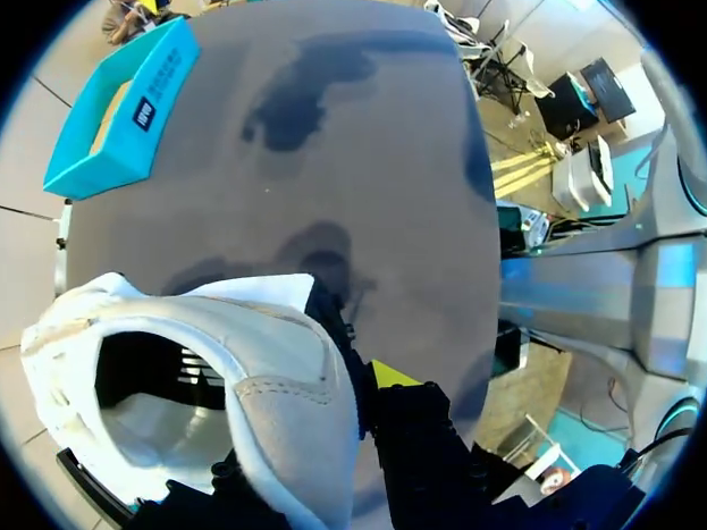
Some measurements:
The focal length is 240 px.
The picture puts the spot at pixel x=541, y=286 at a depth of 21.0 inches.
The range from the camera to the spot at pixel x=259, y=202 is 12.9 inches.
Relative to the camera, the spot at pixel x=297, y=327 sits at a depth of 3.1 inches.
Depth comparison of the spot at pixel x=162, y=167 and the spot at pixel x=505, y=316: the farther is the spot at pixel x=505, y=316.
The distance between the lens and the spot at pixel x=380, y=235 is 13.8 inches.
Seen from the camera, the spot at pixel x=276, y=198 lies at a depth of 13.0 inches.
